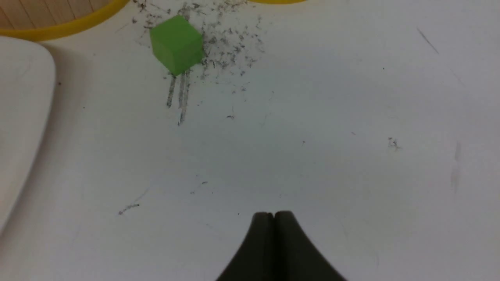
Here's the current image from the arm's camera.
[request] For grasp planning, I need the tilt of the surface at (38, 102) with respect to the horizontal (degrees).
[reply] 29°
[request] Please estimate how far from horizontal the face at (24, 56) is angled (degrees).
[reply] 34°
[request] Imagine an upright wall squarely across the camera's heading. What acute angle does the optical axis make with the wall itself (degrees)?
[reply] 28°
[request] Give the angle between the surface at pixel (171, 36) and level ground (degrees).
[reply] 3°
